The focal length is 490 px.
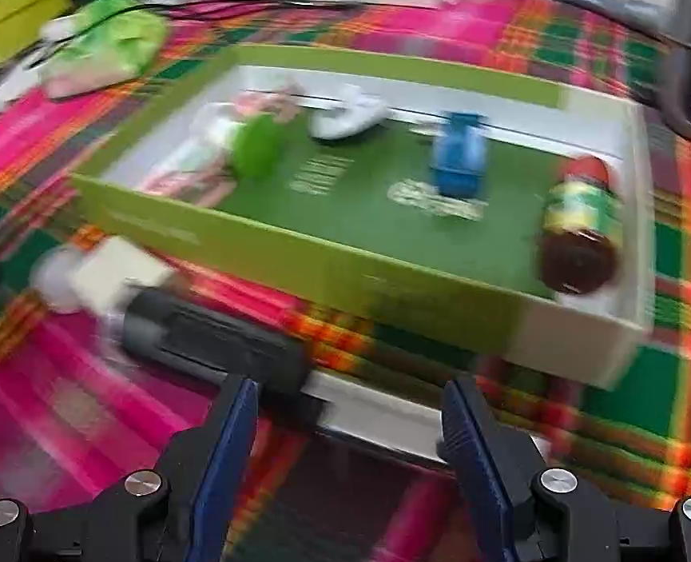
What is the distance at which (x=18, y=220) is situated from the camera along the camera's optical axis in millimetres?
242

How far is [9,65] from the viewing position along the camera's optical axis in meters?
0.46

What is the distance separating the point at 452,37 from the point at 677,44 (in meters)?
0.19

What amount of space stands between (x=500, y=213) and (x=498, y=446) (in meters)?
0.14

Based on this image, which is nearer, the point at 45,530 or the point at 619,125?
the point at 45,530

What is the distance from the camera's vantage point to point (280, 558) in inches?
4.83

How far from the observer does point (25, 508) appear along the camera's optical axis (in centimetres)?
6.4

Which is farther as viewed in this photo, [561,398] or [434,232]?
[434,232]

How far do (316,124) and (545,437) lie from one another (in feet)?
0.59

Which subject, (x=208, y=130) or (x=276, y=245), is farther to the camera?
(x=208, y=130)

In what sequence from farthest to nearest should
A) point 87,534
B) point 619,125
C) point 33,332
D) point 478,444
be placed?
point 619,125, point 33,332, point 478,444, point 87,534

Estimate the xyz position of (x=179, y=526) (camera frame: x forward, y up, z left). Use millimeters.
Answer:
(70, -40, 27)

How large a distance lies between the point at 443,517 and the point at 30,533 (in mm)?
106

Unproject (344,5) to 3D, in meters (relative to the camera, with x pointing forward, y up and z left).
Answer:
(0.422, 0.265, 0.001)

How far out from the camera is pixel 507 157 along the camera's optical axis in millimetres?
231

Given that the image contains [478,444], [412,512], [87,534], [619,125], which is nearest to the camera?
[87,534]

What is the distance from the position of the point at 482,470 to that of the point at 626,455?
8.0 centimetres

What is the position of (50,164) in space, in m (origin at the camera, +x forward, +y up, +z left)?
(0.279, 0.076, 0.197)

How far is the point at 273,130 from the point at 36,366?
0.505 ft

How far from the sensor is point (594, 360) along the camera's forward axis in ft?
0.45

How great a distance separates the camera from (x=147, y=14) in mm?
385

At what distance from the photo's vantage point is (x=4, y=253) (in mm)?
223

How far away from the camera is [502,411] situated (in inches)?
5.78
